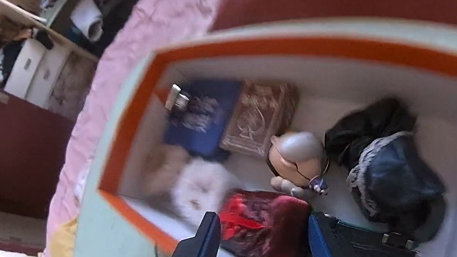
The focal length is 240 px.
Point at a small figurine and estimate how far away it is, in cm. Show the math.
Position in the image: (296, 158)
Opposite edges: (269, 166), (327, 164)
Span in pixels = √((327 - 269)² + (166 - 164)²) = 58 px
Actual span ≈ 3.7 cm
Distance = focal length × actual span / span in pixels = 240 × 3.7 / 58 = 15.3 cm
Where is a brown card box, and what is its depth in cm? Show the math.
Position in the image: (266, 106)
Opposite edges: (247, 154), (276, 82)
Span in pixels = √((276 - 247)² + (154 - 82)²) = 78 px
Actual span ≈ 5.7 cm
Distance = focal length × actual span / span in pixels = 240 × 5.7 / 78 = 17.5 cm
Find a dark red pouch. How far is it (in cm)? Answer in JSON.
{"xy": [263, 225], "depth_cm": 11.0}
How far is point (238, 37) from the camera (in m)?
0.142
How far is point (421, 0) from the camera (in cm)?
14.3
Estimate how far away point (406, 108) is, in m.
0.138
